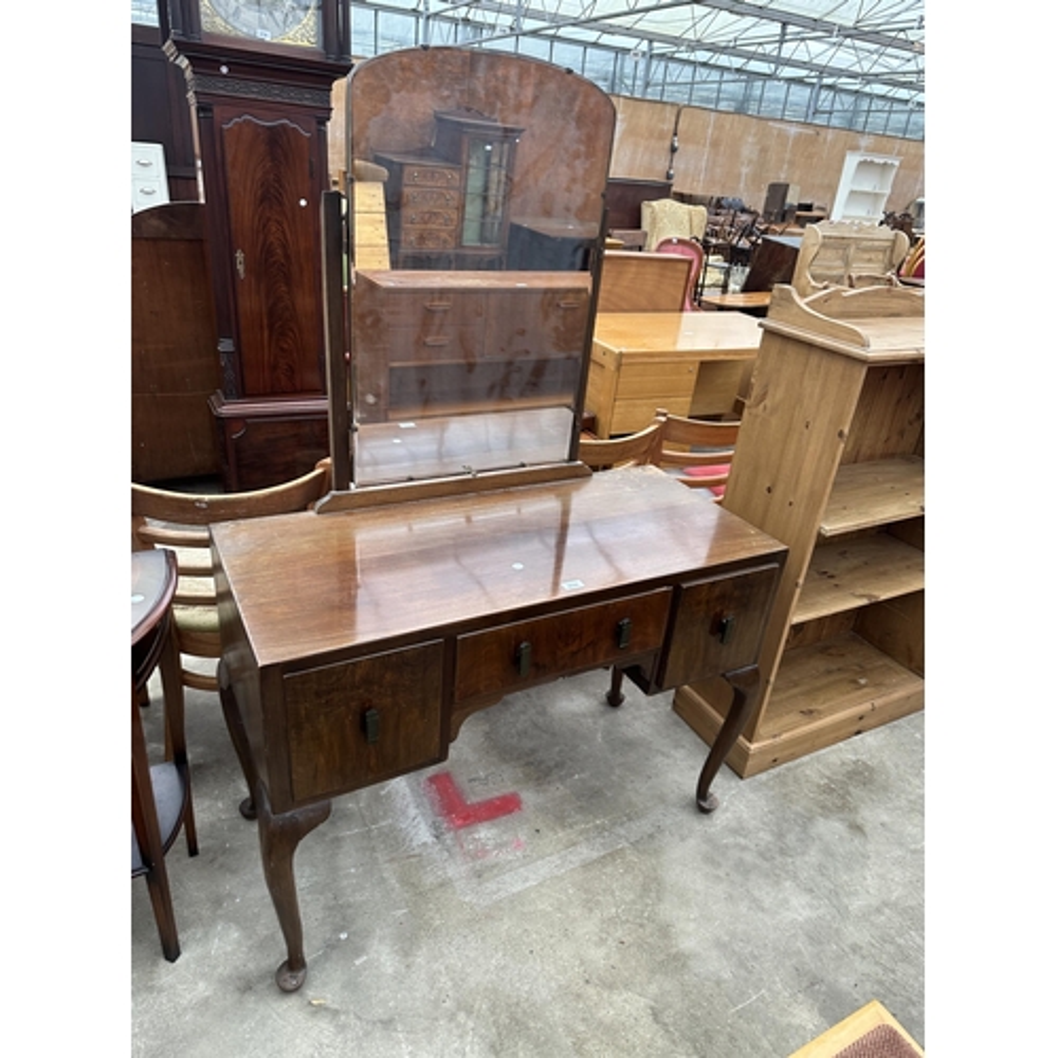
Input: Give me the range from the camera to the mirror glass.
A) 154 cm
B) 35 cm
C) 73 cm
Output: A
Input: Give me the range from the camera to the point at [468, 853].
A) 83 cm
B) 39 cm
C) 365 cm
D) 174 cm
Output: D
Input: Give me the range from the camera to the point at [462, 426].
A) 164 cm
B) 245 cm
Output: A
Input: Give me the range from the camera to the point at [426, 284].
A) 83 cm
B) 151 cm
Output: B
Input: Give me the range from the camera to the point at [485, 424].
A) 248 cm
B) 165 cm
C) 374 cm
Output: B
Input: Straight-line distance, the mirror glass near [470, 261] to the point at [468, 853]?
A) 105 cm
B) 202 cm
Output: A
